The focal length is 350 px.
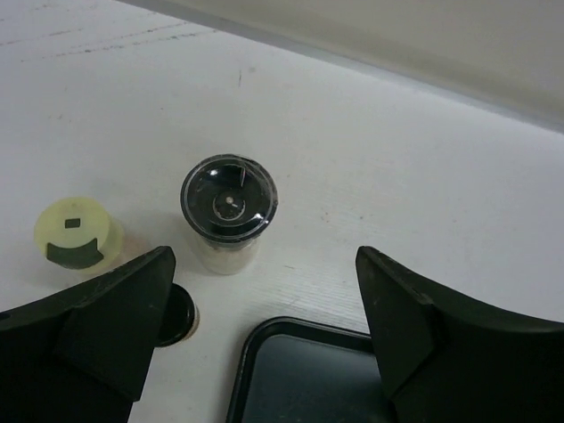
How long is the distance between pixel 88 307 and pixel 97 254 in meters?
0.162

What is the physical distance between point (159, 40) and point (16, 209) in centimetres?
24.9

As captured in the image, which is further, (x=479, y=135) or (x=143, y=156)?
(x=479, y=135)

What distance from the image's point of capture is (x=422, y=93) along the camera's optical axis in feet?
1.523

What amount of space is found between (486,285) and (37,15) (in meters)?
0.599

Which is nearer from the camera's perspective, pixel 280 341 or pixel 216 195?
pixel 216 195

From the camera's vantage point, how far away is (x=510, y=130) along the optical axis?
0.470 meters

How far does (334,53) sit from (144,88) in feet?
0.809

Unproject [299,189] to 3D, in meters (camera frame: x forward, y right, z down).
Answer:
(0.383, 0.019, -0.024)

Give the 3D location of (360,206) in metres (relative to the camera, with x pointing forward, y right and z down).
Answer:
(0.390, 0.087, -0.006)

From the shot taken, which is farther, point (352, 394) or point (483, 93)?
point (483, 93)

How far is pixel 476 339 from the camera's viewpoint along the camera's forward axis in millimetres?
61

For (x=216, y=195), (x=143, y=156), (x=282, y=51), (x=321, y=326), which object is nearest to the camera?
(x=216, y=195)

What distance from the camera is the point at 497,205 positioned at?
42.4 centimetres

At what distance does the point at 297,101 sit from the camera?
0.423 m

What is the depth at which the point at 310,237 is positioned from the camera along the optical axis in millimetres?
367

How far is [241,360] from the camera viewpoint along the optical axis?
0.293 meters

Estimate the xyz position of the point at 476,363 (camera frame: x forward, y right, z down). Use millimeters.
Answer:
(61, 34, 27)

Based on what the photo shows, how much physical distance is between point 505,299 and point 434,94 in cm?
27.0

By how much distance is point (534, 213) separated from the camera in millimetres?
430

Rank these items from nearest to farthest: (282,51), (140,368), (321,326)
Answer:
(140,368), (321,326), (282,51)

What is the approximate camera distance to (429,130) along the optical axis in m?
0.444

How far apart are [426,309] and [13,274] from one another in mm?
356
